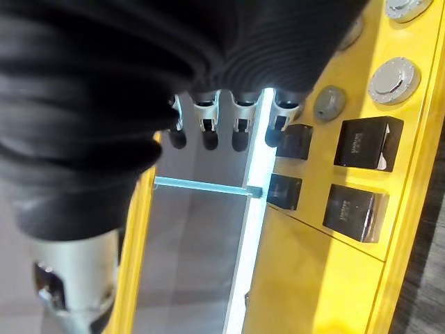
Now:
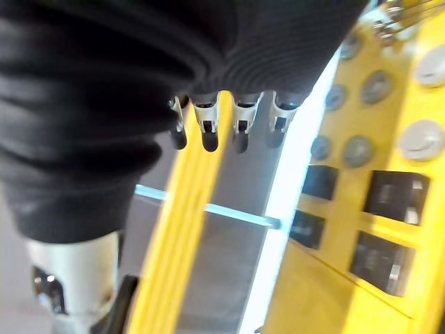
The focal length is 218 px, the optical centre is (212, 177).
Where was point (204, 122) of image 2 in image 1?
on the gripper
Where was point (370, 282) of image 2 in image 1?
[344, 233]
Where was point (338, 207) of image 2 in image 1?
[312, 165]
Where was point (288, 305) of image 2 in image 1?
[272, 265]
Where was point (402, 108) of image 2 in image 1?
[372, 50]
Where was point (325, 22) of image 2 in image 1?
on the gripper
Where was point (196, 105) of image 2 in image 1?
on the gripper
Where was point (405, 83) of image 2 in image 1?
[374, 22]
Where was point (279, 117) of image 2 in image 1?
on the gripper
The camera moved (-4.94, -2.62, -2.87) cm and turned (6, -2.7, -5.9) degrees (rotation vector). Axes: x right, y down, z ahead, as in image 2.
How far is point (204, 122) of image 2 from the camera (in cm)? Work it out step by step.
Match in image 1: it moves with the camera, so can't triangulate
Depth: about 14.5 cm
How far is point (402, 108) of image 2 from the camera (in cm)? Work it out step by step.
Match in image 1: (372, 50)
Lens distortion: small
With the camera's turn undone = (372, 50) rotated by (-6, 2.7, 5.9) degrees = (391, 92)
Shift in y = 92 - 108 = -16 px
Pixels from centre = 92 - 177 = -85 px
Depth = (focal length * move down - pixels from centre * move ahead) / shift = (218 * (-2.62) - (-85) * (-2.87)) / (-16) = (-571.16 - 243.95) / (-16) = -815.11 / (-16) = 50.9 cm
